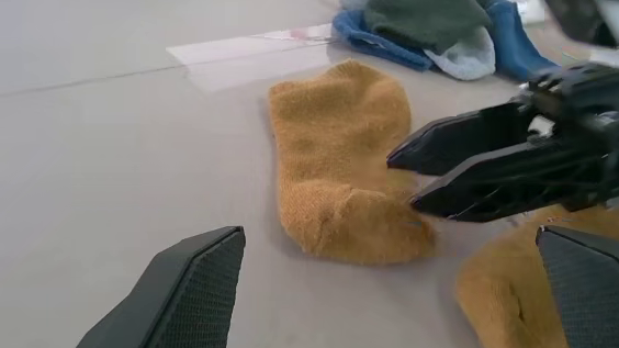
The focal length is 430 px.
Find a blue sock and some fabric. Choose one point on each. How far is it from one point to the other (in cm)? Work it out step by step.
Blue sock: at (347, 22), depth ≈ 36.1 cm
Fabric: at (337, 121), depth ≈ 25.6 cm
Gap across the image ≈ 10.5 cm
Depth gap = 36.1 − 25.6 = 10.5 cm
Distance = √(gap across the image² + depth gap²) = √(10.5² + 10.5²) = 14.8 cm
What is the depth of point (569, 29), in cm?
18.4
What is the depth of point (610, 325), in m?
0.075
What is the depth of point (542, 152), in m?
0.168
